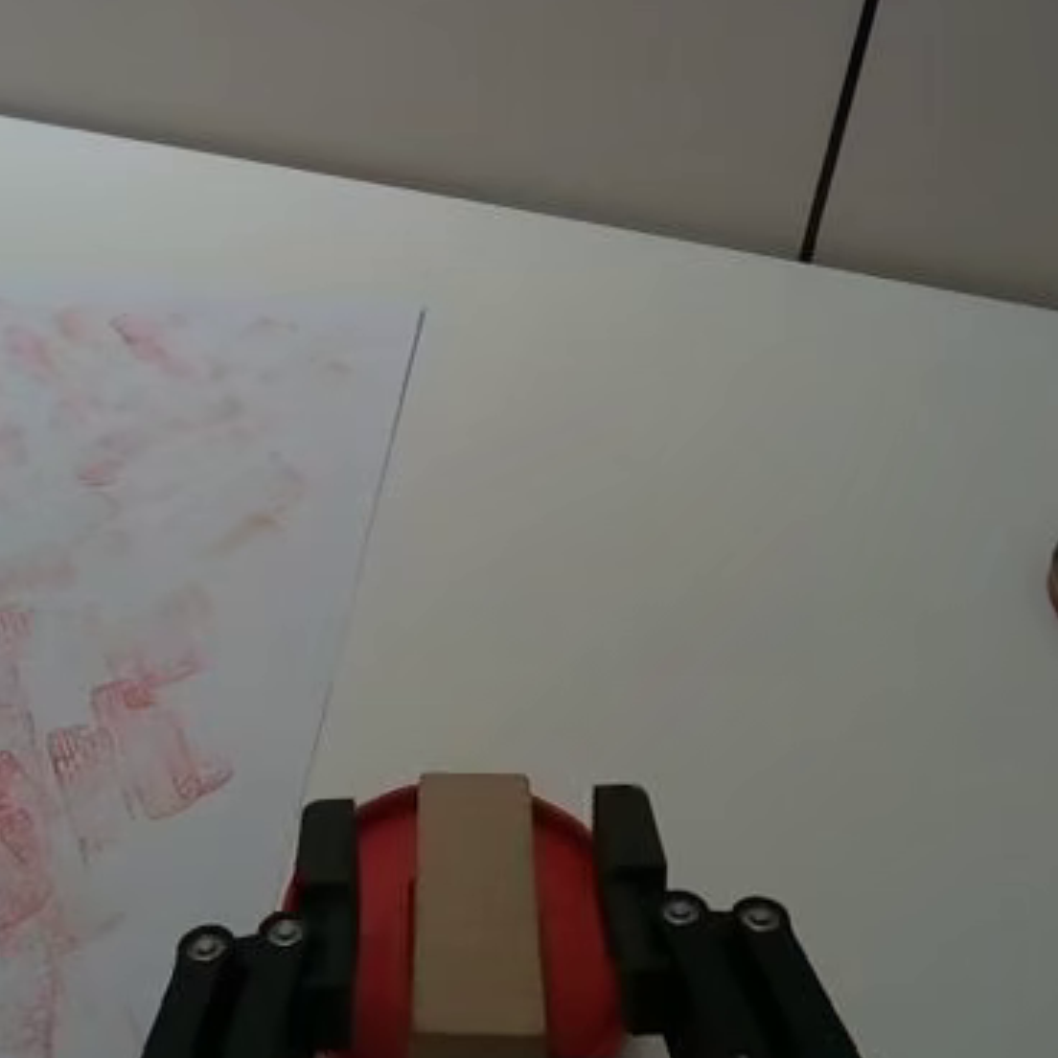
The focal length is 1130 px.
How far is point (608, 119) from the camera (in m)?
0.437
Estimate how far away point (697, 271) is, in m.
0.415
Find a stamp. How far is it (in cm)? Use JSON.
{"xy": [475, 921], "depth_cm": 15.0}
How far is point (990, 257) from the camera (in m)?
0.429
